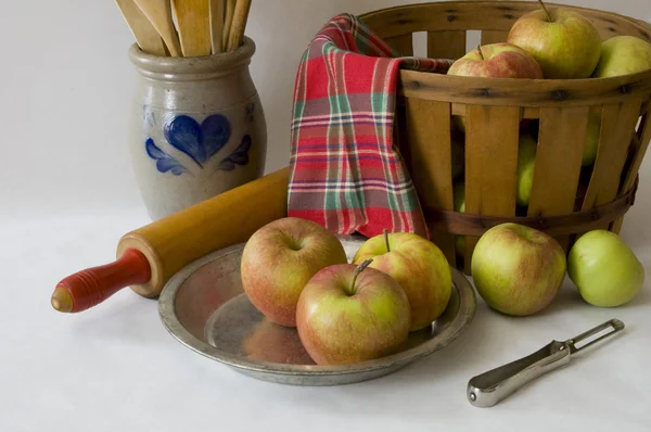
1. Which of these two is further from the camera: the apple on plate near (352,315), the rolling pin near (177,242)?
the rolling pin
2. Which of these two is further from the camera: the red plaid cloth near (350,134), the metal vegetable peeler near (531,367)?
the red plaid cloth
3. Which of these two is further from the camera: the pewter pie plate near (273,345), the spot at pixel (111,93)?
the spot at pixel (111,93)
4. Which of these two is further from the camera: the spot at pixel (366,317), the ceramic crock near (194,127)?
the ceramic crock near (194,127)
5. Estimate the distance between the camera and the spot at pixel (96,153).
~134.8 cm
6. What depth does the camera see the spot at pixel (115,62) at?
~131.7 cm
